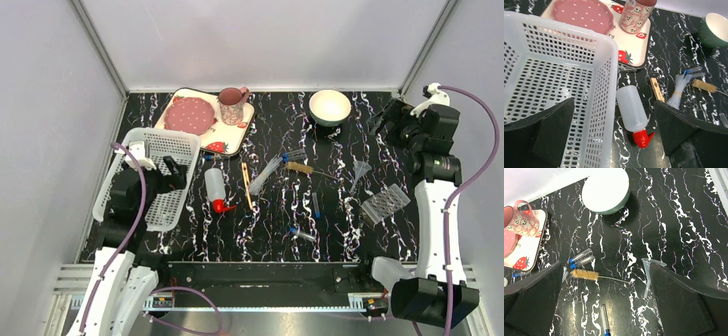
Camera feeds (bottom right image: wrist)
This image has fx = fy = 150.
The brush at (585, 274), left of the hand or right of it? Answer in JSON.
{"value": "left"}
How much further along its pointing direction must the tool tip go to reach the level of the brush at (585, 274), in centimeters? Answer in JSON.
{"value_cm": 15.1}
